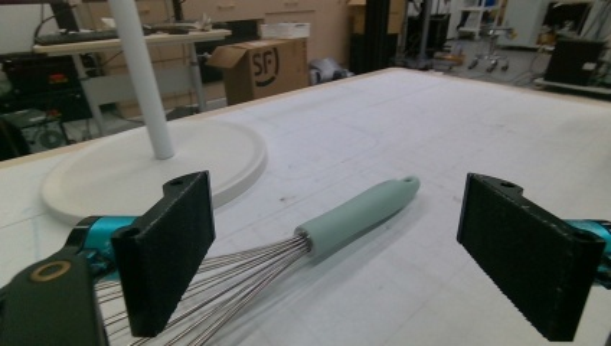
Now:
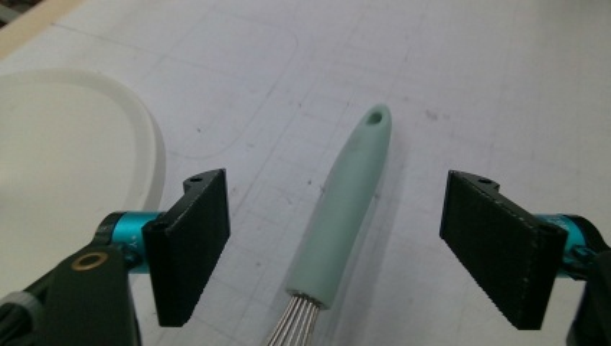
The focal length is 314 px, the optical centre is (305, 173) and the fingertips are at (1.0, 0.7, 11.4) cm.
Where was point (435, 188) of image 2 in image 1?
[437, 236]
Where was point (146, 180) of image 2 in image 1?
[245, 174]
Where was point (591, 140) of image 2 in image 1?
out of view
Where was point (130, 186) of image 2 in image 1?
[236, 173]
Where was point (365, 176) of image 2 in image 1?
[379, 201]
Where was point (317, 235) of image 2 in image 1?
[329, 212]
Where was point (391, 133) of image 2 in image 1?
[416, 194]
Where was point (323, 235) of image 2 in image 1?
[333, 213]
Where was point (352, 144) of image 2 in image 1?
[382, 184]
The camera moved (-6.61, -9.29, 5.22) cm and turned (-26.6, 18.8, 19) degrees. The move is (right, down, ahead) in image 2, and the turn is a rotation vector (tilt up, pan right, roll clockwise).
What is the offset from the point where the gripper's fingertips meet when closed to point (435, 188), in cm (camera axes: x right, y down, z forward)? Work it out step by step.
In image 1: (437, 236)
Lens distortion: small
Corrected for the turn = (437, 236) rotated by (26.6, -18.8, -19) degrees = (318, 61)
Disparity in y = 61 - 188 = -127 px
Pixels from centre = 61 - 173 = -112 px
Depth = (focal length × move down - pixels from centre × move ahead) / disparity = (314 × (-9.29) - (-112) × 5.22) / (-127) = (-2917.06 - (-584.64)) / (-127) = -2332.42 / (-127) = 18.4 cm
Right of the camera = (x - centre x) × depth / focal length = (435 - 305) × 18.4 / 314 = 7.6 cm
Down from the camera = (y - centre y) × depth / focal length = (188 - 173) × 18.4 / 314 = 0.9 cm
Offset = (right, down, depth) - fingertips = (7.6, 0.9, 18.4) - (1.0, 0.7, 11.4) = (6.6, 0.2, 7.0) cm
Between the fingers? no
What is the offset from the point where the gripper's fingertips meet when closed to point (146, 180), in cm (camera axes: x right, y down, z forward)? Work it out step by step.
In image 1: (245, 174)
Lens distortion: small
Corrected for the turn = (245, 174) rotated by (26.6, -18.8, -19) degrees = (90, 54)
Disparity in y = 54 - 180 = -126 px
Pixels from centre = 54 - 173 = -119 px
Depth = (focal length × move down - pixels from centre × move ahead) / disparity = (314 × (-9.29) - (-119) × 5.22) / (-126) = (-2917.06 - (-621.18)) / (-126) = -2295.88 / (-126) = 18.2 cm
Right of the camera ≈ -9.3 cm
Down from the camera ≈ 0.5 cm
Offset = (right, down, depth) - fingertips = (-9.3, 0.5, 18.2) - (1.0, 0.7, 11.4) = (-10.3, -0.2, 6.8) cm
Between the fingers? no
